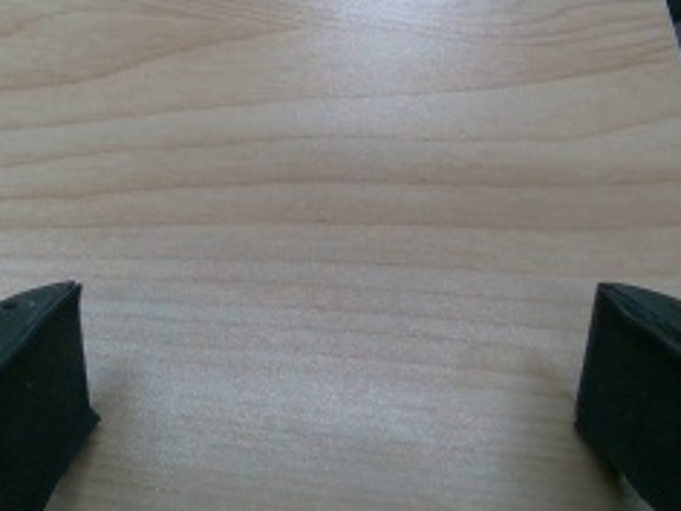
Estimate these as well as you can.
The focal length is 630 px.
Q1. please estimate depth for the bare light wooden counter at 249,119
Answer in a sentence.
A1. The camera is separated from the bare light wooden counter at 249,119 by 13.3 centimetres.

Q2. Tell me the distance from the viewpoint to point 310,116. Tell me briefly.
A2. Point 310,116 sits 13.5 centimetres from the camera.

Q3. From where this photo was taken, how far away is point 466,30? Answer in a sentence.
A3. In this image, the depth of point 466,30 is roughly 15.1 centimetres.

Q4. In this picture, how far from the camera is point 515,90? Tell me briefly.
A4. The camera is separated from point 515,90 by 14.3 centimetres.

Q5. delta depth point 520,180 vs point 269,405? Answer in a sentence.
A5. The additional distance from the camera to point 520,180, beyond point 269,405, is 2.8 centimetres.

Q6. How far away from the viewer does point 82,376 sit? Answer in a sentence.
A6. The distance from the camera to point 82,376 comes out to 8.9 centimetres.

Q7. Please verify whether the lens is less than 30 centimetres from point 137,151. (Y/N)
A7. Y

